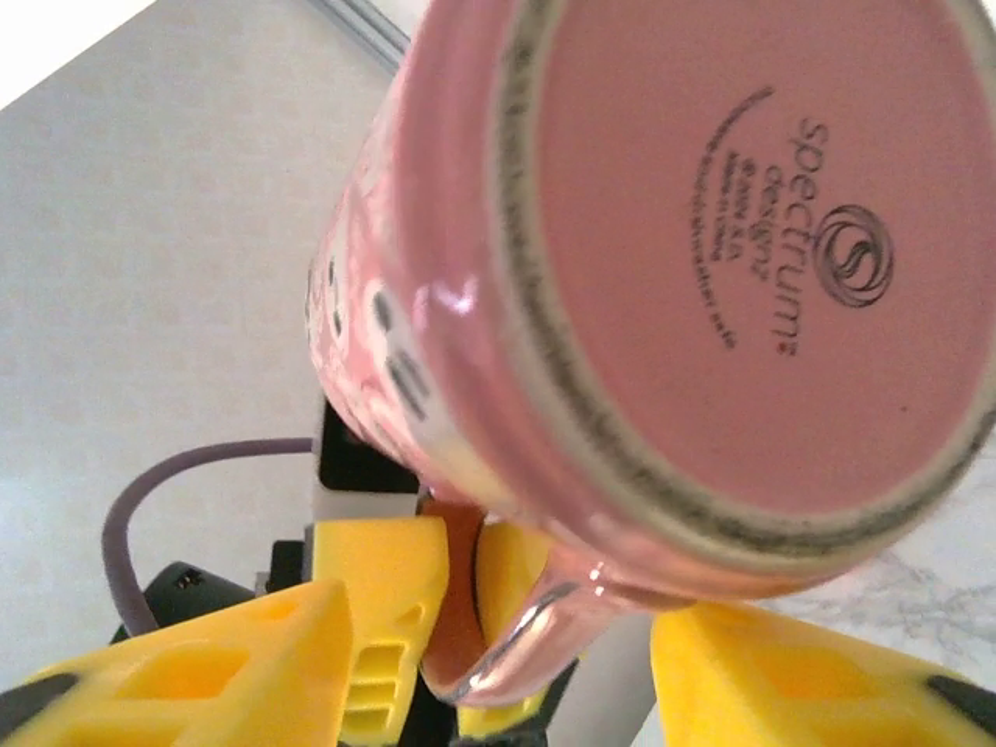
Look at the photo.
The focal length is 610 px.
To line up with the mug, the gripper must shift right.
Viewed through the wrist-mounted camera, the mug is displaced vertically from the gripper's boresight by 2.2 inches up.
